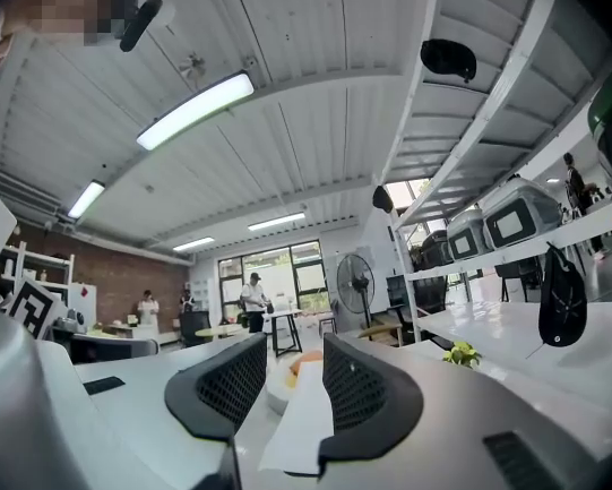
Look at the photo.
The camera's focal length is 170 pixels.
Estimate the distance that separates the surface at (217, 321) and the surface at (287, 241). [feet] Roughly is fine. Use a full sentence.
The estimated distance from the surface at (287, 241) to the surface at (217, 321) is 11 ft.
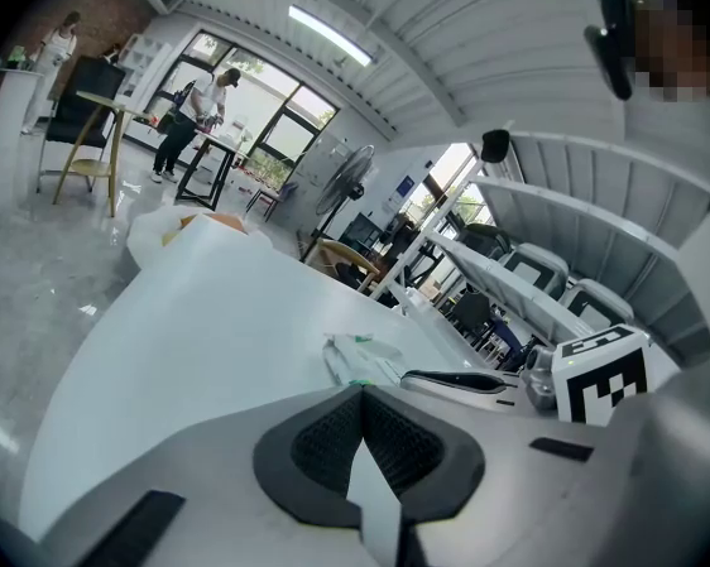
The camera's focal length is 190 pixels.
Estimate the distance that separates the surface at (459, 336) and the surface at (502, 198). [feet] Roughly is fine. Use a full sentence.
The estimated distance from the surface at (502, 198) to the surface at (459, 336) is 3 ft.
